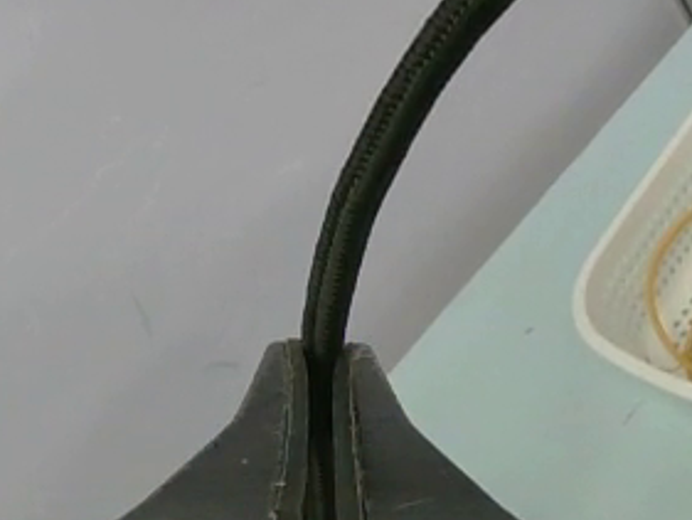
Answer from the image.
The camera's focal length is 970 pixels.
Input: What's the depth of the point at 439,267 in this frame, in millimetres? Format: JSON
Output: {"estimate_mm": 977}
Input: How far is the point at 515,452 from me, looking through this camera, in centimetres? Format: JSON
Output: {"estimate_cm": 78.1}
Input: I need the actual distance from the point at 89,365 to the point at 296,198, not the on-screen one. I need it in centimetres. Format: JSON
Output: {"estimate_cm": 23.5}
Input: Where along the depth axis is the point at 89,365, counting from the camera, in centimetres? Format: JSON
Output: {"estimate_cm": 83.7}
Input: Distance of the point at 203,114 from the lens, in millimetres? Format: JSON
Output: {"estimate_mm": 806}
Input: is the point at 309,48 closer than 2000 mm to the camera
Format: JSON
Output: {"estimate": true}
